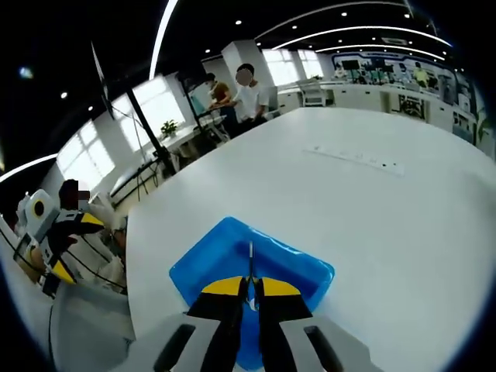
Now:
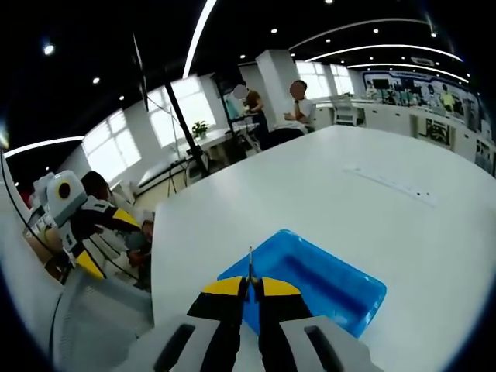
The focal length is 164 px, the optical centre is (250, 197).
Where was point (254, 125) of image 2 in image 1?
[221, 117]
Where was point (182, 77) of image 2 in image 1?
[148, 79]
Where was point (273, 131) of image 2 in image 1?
[242, 121]
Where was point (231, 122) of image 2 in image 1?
[198, 118]
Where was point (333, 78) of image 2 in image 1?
[301, 63]
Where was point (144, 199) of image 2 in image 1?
[122, 207]
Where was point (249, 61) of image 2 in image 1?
[214, 55]
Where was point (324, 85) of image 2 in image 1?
[292, 71]
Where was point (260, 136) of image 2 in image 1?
[228, 127]
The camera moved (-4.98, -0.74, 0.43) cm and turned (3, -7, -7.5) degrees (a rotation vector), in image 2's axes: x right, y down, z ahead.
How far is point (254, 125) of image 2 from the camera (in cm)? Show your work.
Match in image 1: (221, 117)
Lens distortion: too large to triangulate
Estimated depth ≈ 210.2 cm
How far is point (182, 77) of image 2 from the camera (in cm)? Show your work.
Match in image 1: (148, 79)
Lens distortion: too large to triangulate
Estimated depth ≈ 305.1 cm
